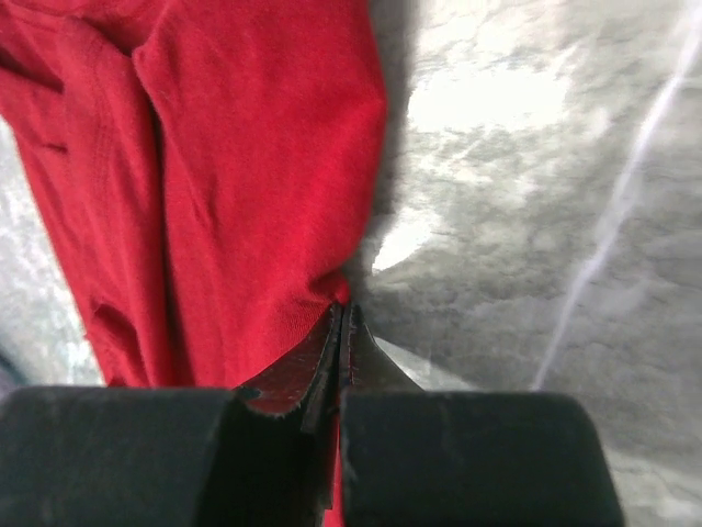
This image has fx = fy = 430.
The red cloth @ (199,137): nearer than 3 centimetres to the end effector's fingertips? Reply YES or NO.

NO

